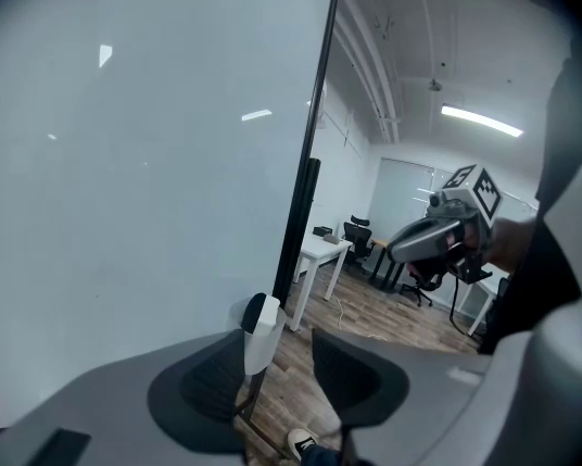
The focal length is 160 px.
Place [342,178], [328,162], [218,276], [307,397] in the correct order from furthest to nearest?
[342,178] → [328,162] → [307,397] → [218,276]

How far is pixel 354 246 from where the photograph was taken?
2.86m

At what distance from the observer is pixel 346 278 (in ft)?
8.46

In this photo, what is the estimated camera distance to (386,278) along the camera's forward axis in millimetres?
2576

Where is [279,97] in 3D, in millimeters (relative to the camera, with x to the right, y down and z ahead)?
(-10, -161, 166)

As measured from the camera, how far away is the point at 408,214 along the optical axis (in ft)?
9.01

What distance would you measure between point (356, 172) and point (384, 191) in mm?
779

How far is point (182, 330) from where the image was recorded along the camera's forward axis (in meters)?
0.14

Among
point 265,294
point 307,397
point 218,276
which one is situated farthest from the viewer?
point 307,397

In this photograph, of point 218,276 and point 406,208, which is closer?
point 218,276

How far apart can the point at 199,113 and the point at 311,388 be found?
1362mm

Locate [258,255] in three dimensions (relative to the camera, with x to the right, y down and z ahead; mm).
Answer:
(-44, 31, 222)

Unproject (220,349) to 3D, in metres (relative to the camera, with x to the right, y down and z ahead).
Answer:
(-0.032, 0.055, 0.062)

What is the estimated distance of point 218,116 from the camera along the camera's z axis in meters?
0.12

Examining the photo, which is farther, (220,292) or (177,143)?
(220,292)

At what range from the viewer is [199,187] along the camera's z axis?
0.421 ft

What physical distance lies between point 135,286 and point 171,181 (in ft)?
0.31

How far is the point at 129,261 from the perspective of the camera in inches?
3.61

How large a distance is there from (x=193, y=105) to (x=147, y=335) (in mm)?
217

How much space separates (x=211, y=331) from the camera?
0.595ft

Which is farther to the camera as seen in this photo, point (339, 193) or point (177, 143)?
point (339, 193)

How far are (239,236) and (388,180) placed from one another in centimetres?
359.2

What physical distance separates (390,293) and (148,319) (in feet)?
9.96
